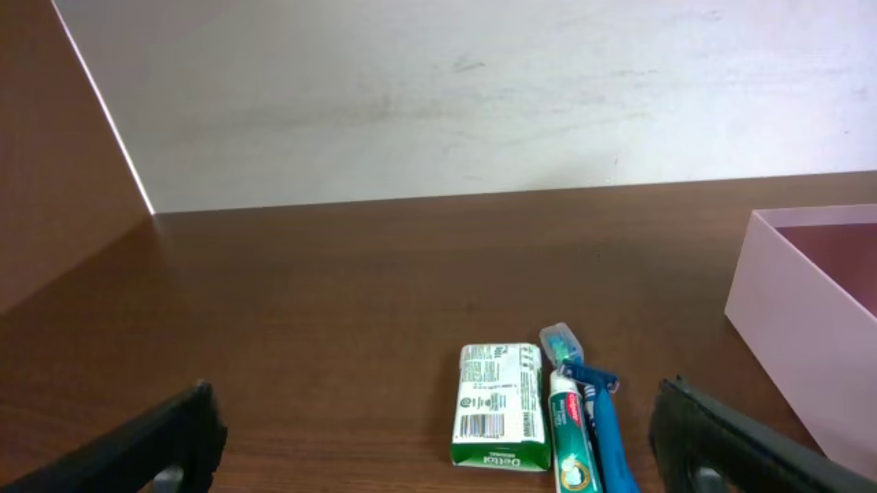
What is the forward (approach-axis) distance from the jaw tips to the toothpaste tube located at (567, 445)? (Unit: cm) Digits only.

10.7

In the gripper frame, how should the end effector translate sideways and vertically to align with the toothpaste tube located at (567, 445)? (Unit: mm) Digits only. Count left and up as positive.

(-74, -141)

